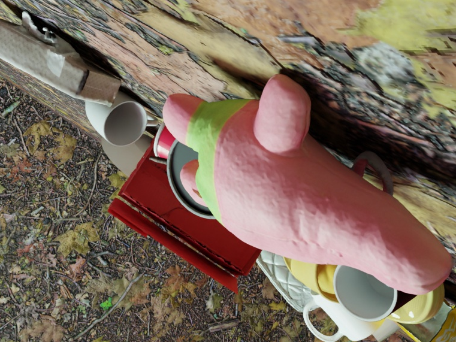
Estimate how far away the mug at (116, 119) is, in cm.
82.7
